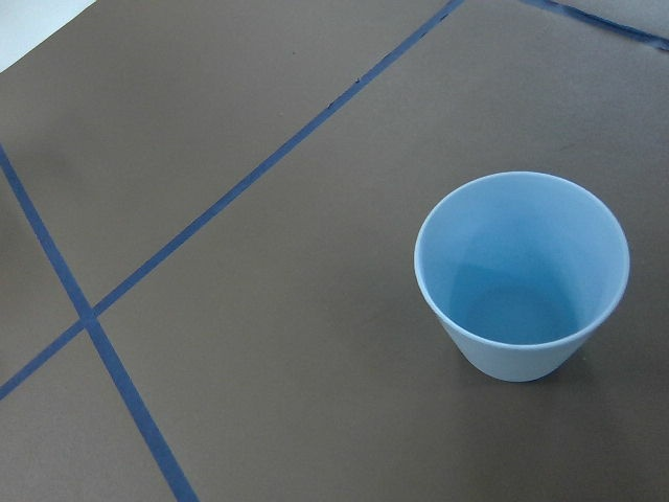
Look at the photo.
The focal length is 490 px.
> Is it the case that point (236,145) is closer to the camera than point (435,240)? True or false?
False.
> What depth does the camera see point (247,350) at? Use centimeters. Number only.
29
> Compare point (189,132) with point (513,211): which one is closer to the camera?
point (513,211)
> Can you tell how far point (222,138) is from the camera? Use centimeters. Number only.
39
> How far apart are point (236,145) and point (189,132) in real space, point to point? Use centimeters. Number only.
5
